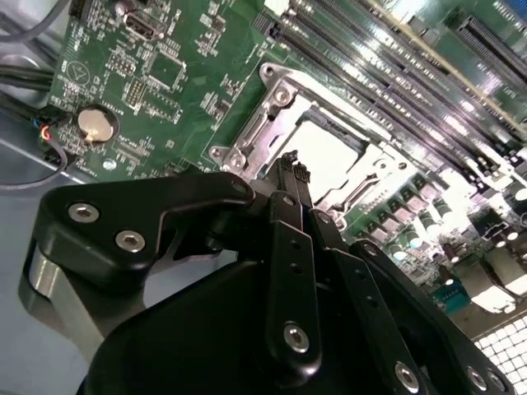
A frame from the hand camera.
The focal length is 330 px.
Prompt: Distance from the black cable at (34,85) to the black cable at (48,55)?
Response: 0.8 in

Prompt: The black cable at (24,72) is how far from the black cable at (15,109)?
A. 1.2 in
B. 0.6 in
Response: A

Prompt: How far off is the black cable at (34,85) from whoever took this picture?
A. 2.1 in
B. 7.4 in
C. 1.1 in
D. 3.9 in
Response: B

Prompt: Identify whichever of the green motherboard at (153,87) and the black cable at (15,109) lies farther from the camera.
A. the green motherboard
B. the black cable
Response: B

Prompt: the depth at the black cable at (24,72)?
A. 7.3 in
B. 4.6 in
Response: A

